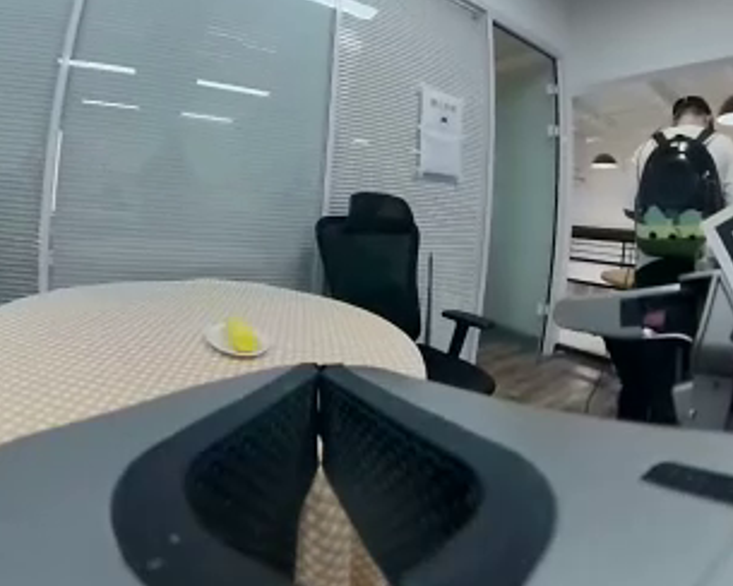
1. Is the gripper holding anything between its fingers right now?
No, the gripper doesn't appear to be holding anything.
2. Estimate the camera's range to the corn cob at (x=239, y=335).
It's about 0.72 m away.
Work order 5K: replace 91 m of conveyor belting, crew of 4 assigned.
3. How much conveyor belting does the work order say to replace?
The work order says to replace 91 m of conveyor belting.
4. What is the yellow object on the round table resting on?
It is resting on a small white plate.
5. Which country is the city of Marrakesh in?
Marrakesh is in Morocco.
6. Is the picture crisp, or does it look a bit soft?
The picture looks a bit soft, with fine details blurred.
